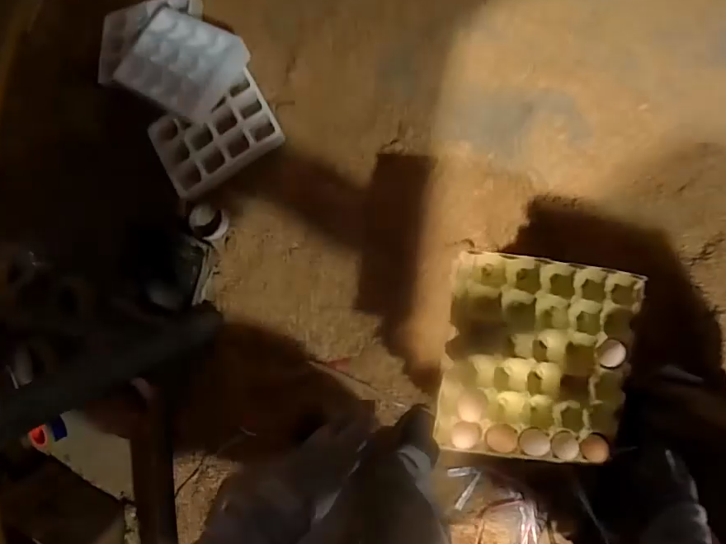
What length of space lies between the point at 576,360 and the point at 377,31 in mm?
798

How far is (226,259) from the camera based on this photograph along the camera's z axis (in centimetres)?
107.8

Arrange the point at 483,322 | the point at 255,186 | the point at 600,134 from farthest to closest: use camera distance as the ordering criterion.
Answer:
the point at 255,186, the point at 600,134, the point at 483,322

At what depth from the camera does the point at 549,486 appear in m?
0.930

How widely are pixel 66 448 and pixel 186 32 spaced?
1077 millimetres

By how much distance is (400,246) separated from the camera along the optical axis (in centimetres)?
102.0

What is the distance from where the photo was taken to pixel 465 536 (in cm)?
100.0

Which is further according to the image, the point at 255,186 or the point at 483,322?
the point at 255,186

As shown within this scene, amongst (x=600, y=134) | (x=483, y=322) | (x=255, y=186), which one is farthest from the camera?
(x=255, y=186)

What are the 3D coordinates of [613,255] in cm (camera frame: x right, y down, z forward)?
(50.8, -4.4, 94.9)

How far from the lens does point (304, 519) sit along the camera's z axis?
381mm

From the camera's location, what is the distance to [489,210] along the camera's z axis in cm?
98.3

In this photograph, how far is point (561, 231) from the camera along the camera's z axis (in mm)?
966

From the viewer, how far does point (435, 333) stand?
1.003 meters

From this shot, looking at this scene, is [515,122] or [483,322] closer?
[483,322]

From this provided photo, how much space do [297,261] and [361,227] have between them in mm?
149

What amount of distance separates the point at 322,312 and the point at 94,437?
0.713 m

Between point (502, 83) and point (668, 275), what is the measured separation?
1.750 feet

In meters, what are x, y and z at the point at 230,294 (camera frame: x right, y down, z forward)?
(-0.290, 0.043, 1.079)

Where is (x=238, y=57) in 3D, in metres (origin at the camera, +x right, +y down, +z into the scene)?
(-0.267, -0.439, 0.950)

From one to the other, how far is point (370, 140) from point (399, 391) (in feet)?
1.709

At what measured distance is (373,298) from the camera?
103.3 centimetres
